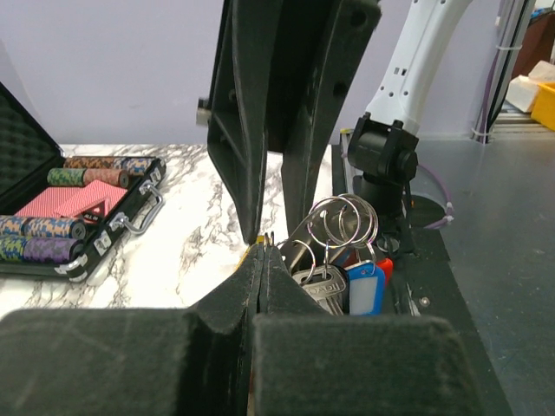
* **depth order point (222, 175) vs the blue tag at (366, 293) - farther:** Point (222, 175).
* **the silver key at (323, 286) z distance from camera:** 15.8 centimeters.
* **farthest of point (537, 379) and point (359, 246):** Point (537, 379).
